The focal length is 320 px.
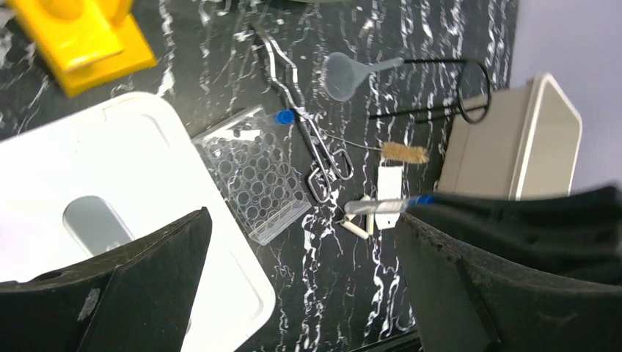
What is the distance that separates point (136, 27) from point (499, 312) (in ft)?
1.066

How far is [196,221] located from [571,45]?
85.2cm

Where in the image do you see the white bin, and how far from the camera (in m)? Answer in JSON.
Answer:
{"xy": [513, 139], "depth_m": 0.474}

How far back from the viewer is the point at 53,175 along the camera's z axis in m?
0.252

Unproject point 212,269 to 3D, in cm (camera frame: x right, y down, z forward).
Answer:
(-9.9, 9.6, 33.5)

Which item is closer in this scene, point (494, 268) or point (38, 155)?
point (494, 268)

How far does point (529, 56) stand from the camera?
0.715 metres

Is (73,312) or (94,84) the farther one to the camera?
(94,84)

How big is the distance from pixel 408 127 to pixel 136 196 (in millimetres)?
410

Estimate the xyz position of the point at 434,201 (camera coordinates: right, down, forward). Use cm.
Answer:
(9.9, 1.7, 24.2)

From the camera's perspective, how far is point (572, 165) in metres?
0.569

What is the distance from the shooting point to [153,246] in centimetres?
9.9

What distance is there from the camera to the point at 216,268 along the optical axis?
1.107ft

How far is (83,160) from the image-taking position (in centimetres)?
26.2

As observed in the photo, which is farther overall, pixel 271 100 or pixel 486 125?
pixel 486 125

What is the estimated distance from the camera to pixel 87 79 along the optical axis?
10.18 inches

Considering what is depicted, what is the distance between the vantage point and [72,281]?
66mm

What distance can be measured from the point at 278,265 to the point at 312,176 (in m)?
0.122
